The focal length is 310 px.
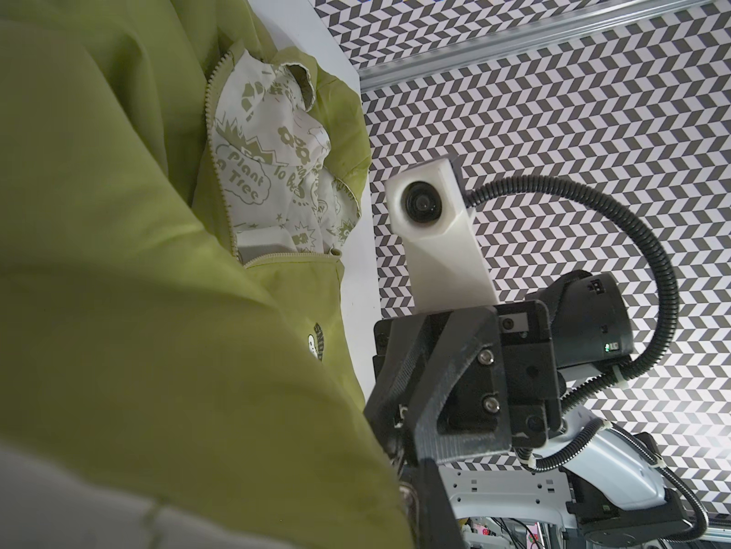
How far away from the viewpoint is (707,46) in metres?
0.540

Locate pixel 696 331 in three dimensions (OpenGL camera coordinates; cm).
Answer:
(67.6, -10.6, -57.6)

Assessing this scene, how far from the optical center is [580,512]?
1.096 feet

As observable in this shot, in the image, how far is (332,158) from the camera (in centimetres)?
41.4

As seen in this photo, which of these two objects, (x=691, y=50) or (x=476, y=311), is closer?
(x=476, y=311)

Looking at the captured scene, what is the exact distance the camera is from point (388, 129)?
0.782 metres

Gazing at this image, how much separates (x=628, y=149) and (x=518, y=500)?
0.654 metres

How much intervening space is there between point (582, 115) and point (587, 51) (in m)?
0.109

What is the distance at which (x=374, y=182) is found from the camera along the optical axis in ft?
2.658

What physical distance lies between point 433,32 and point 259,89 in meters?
0.556

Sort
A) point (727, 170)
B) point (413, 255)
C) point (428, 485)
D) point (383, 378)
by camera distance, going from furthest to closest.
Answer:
point (727, 170), point (413, 255), point (383, 378), point (428, 485)

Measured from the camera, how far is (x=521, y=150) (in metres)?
0.669

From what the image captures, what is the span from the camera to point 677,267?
586 millimetres

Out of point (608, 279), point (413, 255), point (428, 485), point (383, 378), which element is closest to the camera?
point (428, 485)

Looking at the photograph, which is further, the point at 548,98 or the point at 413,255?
the point at 548,98

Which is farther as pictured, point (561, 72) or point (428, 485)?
point (561, 72)

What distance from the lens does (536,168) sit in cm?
66.3

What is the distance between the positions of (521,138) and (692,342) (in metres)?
0.528

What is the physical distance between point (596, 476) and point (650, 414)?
48.7cm

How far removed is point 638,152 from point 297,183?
27.38 inches

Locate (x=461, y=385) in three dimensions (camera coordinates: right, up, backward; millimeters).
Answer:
(47, -51, -143)

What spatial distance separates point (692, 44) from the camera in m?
0.548

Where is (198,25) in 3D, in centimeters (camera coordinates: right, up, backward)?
(-11.1, 15.4, -22.4)
